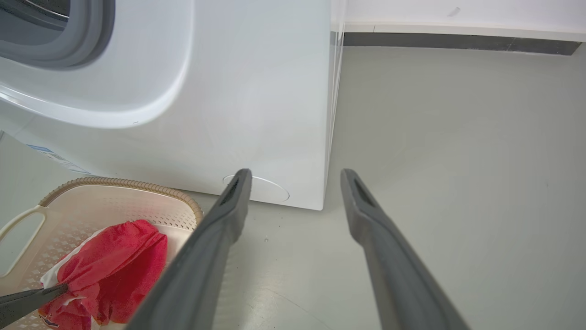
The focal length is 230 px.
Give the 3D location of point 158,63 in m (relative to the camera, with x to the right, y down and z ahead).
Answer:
(-0.130, -0.096, 0.215)

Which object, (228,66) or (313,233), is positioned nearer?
(228,66)

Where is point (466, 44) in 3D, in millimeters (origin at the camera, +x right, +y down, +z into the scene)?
(528, -355, 656)

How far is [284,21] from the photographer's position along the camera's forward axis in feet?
0.46

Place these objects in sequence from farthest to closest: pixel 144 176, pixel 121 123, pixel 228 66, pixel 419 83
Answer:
pixel 419 83
pixel 144 176
pixel 121 123
pixel 228 66

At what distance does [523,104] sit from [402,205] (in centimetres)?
44.1

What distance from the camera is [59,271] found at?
350 mm

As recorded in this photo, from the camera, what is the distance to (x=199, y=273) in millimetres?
61

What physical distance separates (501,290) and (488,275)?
2.8cm

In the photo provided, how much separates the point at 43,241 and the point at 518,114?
1.00 metres

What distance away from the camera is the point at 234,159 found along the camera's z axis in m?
0.31

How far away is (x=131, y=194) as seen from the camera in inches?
14.48

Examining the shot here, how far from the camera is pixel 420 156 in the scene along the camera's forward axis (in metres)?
0.49

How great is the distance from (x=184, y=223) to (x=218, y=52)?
0.34 meters

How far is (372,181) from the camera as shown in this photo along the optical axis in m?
0.47

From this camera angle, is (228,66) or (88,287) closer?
(228,66)

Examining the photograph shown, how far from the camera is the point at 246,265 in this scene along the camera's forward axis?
1.351ft

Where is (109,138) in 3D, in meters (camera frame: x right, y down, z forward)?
(-0.271, -0.036, 0.327)

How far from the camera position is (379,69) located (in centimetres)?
66.8

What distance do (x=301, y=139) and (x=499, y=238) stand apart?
42.1 cm

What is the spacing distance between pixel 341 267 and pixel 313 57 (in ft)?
1.17

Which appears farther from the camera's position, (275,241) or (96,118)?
(275,241)

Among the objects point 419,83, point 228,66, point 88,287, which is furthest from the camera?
point 419,83
